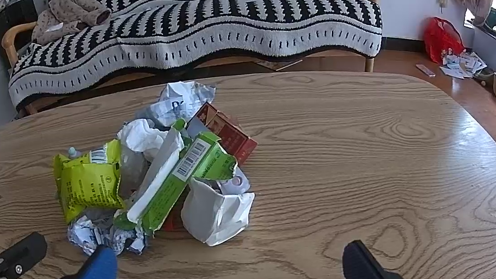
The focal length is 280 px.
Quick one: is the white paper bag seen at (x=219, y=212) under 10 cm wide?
yes

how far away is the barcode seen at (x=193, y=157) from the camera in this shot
24.4 cm

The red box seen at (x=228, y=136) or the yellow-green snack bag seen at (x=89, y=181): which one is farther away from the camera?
the red box

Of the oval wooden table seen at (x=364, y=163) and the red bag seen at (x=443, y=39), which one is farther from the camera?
the red bag

